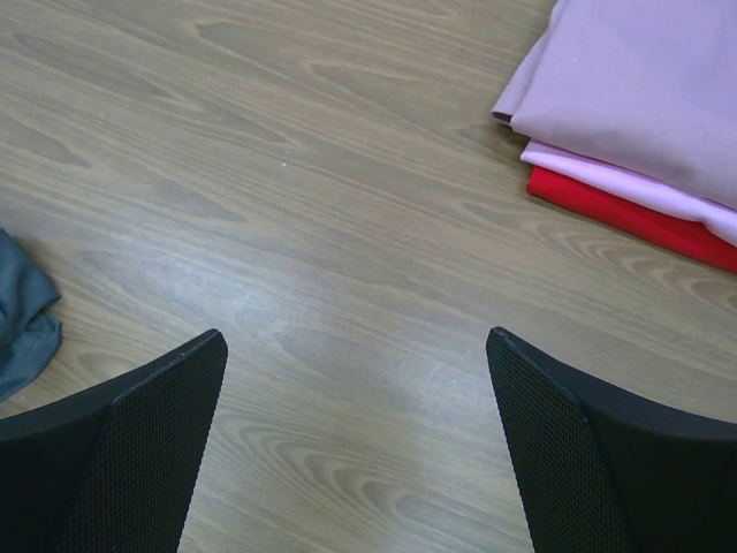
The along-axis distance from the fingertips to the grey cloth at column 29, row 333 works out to 0.09 metres.
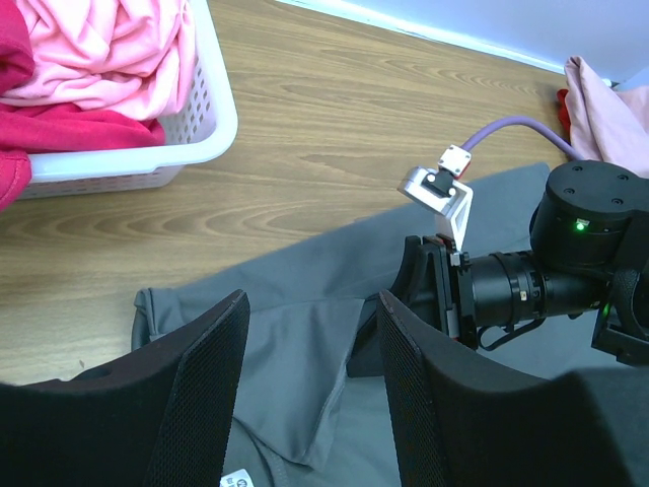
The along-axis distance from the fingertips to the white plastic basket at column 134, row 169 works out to 0.11 metres.
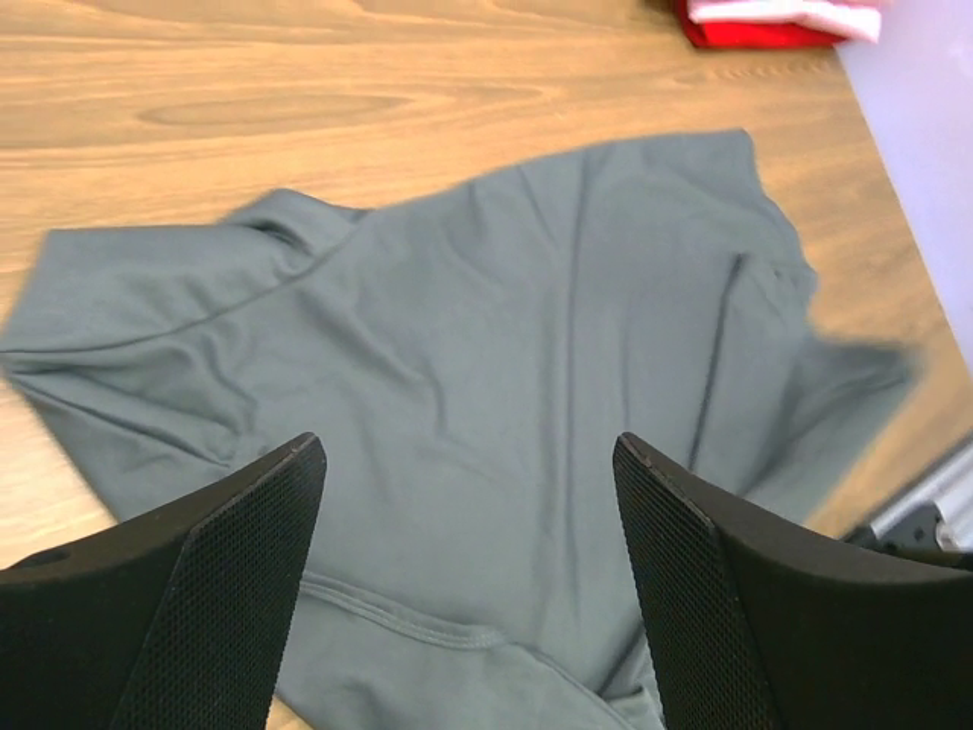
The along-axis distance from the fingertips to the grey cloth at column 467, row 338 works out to 0.16 metres.
